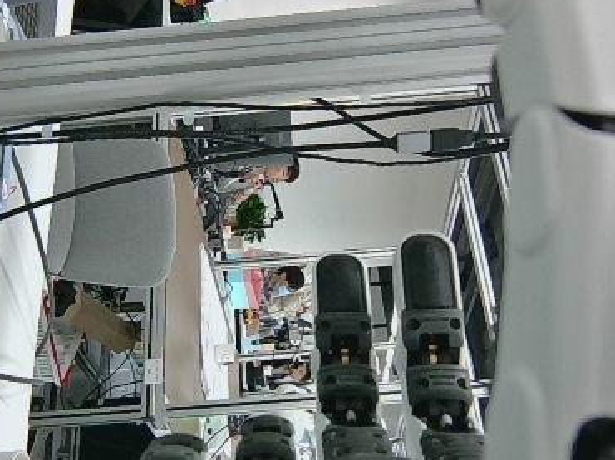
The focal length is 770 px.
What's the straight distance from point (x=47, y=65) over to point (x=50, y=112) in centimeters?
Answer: 3.5 cm
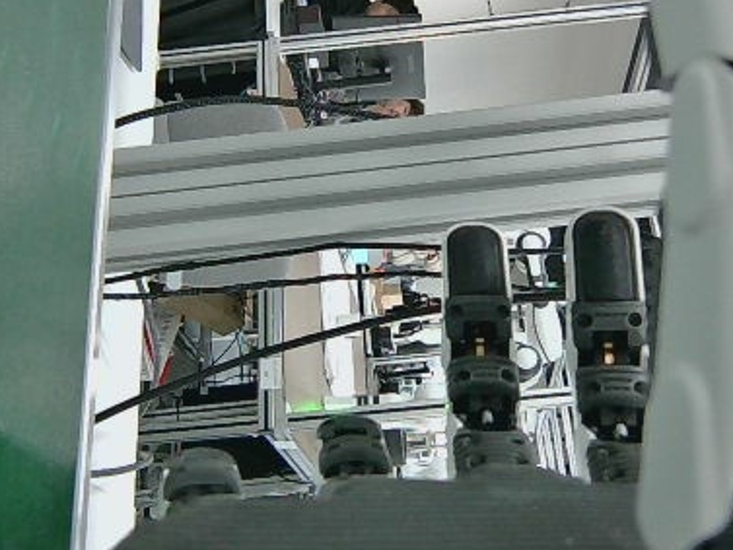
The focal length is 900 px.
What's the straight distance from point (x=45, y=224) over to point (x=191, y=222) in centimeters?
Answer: 20.6 cm
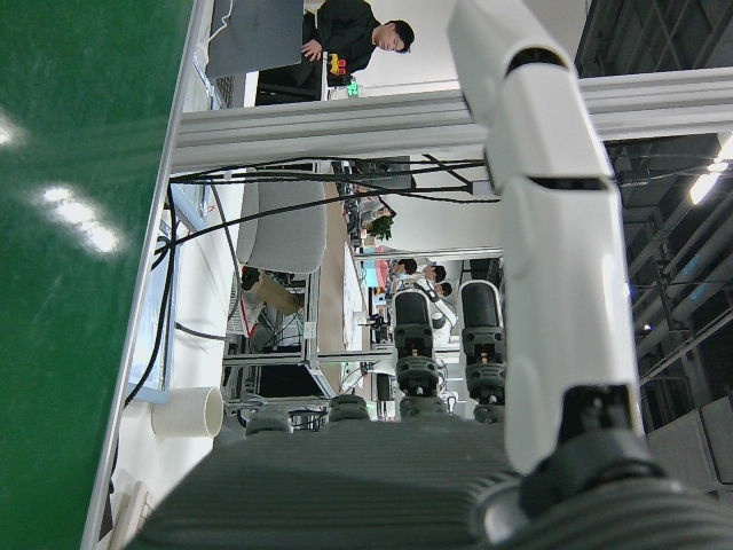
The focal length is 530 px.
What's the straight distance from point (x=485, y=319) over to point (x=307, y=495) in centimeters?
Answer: 17.5 cm
